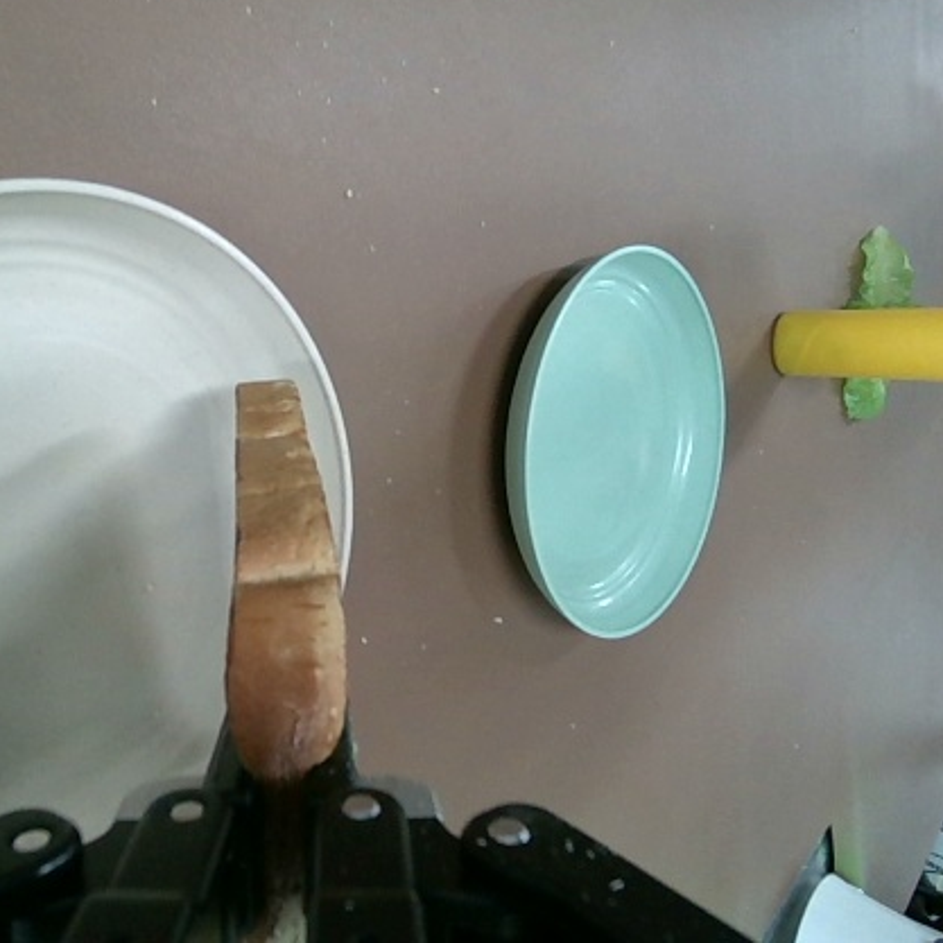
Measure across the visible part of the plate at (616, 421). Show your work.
True size ≈ 19.6 cm
Opposite edges: (603, 636), (627, 248)
Size in pixels = √((627 − 603)² + (636 − 248)²) = 389 px
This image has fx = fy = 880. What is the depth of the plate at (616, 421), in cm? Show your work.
Distance from the camera = focal length × true size ÷ size in pixels = 880 × 19.6 ÷ 389 = 44.3 cm
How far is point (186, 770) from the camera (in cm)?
27.4
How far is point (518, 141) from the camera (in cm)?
41.0
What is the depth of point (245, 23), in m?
0.300
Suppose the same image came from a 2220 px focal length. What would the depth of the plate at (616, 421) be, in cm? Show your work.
Distance from the camera = focal length × true size ÷ size in pixels = 2220 × 19.6 ÷ 389 = 111.9 cm
